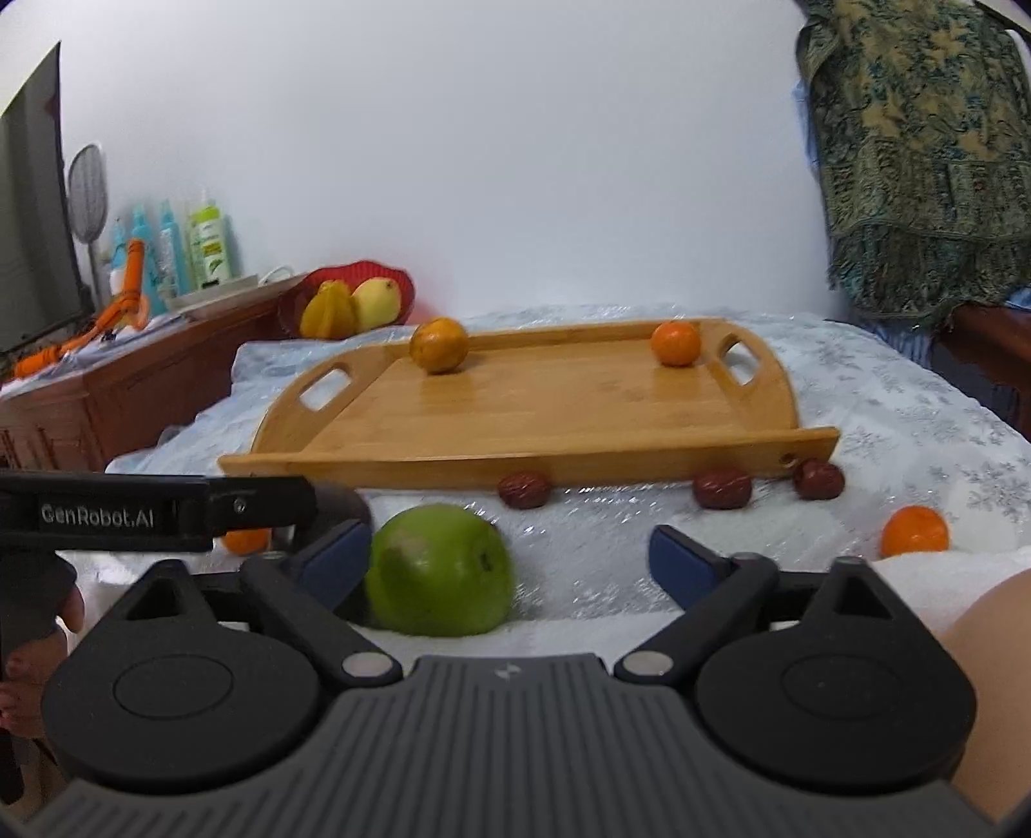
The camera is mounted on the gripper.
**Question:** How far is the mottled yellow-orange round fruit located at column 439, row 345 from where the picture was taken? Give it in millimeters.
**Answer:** 420

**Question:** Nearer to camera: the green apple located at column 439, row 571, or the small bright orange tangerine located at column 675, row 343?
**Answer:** green apple

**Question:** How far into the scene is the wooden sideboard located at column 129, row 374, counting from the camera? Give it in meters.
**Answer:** 0.431

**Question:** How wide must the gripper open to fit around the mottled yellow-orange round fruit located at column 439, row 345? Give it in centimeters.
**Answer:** 5.2

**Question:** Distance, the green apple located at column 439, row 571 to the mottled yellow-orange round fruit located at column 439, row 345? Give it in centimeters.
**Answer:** 28.5

